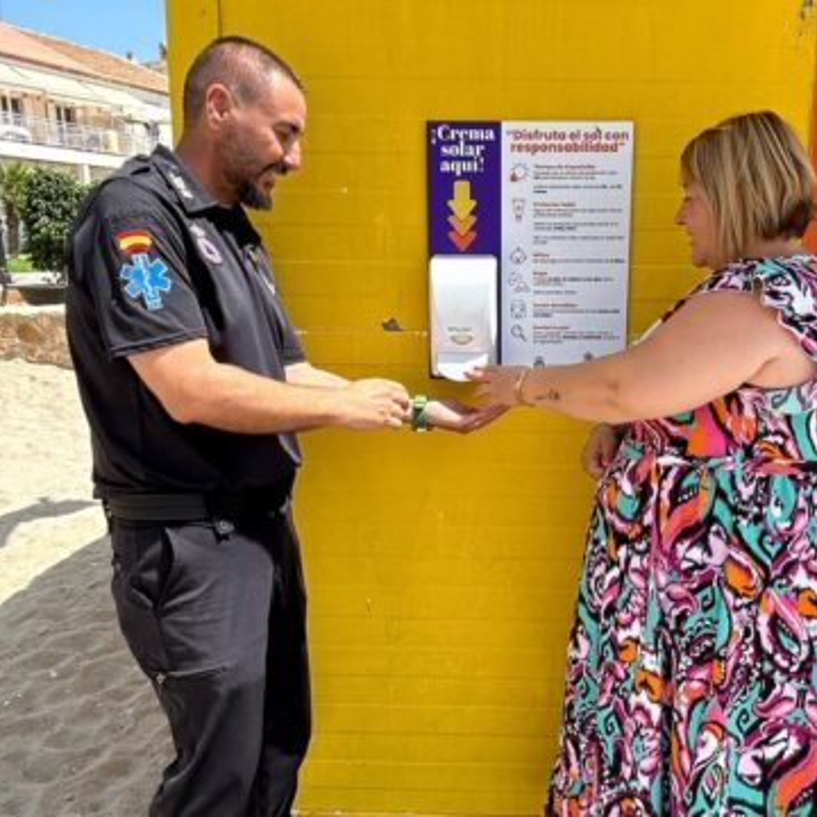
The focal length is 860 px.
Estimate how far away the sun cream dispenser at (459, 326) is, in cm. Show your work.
Edge pixels: (463, 255), (463, 381)
Actual size ≈ 32.8 cm
Apparent size = 381 − 255 = 126 px
Distance = focal length × actual size / apparent size = 860 × 32.8 / 126 = 223.9 cm
